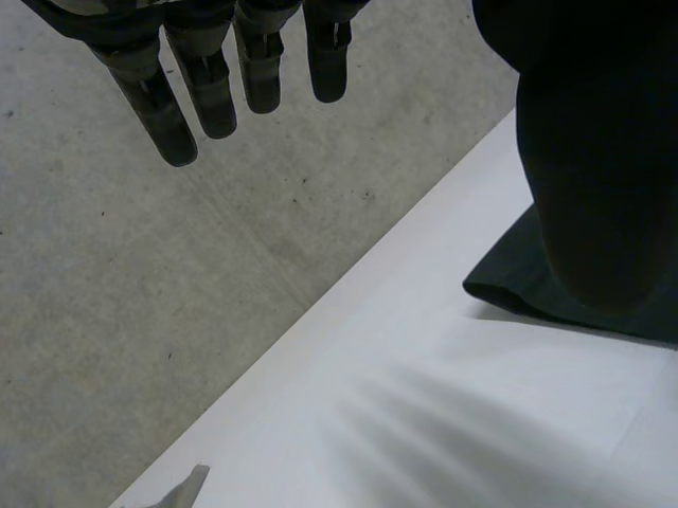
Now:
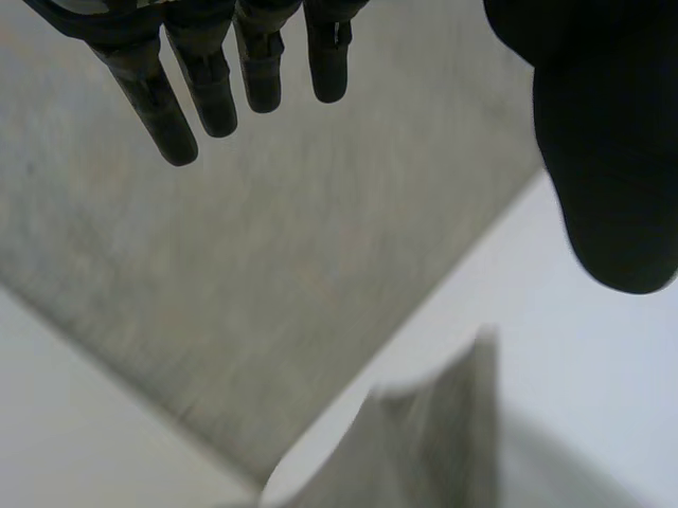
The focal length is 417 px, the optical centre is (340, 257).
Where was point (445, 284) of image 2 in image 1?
[224, 395]
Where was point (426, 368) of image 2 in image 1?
[169, 487]
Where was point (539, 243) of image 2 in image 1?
[279, 375]
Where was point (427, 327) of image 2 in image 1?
[192, 440]
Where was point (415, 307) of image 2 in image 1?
[196, 416]
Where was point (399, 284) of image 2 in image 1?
[182, 394]
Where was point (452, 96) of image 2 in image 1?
[243, 233]
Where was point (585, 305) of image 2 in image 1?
[261, 449]
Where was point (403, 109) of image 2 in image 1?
[196, 242]
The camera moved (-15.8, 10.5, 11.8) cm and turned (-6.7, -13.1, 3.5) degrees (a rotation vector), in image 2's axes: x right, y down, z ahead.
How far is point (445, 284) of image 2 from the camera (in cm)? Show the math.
Match in image 1: (224, 395)
Lens distortion: small
Corrected for the turn = (224, 395) rotated by (6.7, 13.1, -3.5) degrees = (331, 342)
Parallax in x = 331 - 445 = -114 px
Pixels from centre = 331 - 340 = -9 px
Depth = (focal length * move right - pixels from centre * move ahead) / parallax = (417 * (-15.8) - (-9) * 11.8) / (-114) = (-6588.6 - (-106.2)) / (-114) = -6482.4 / (-114) = 56.9 cm
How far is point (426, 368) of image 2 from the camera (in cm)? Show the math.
Match in image 1: (169, 487)
Lens distortion: small
Corrected for the turn = (169, 487) rotated by (6.7, 13.1, -3.5) degrees = (290, 422)
Parallax in x = 290 - 426 = -136 px
Pixels from centre = 290 - 340 = -50 px
Depth = (focal length * move right - pixels from centre * move ahead) / parallax = (417 * (-15.8) - (-50) * 11.8) / (-136) = (-6588.6 - (-590)) / (-136) = -5998.6 / (-136) = 44.1 cm
